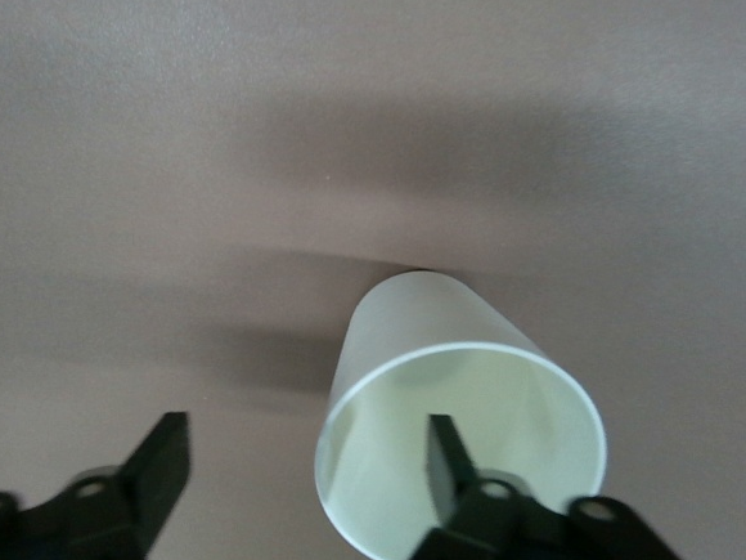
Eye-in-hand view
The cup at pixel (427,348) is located 2.6 in from the end effector's fingertips.
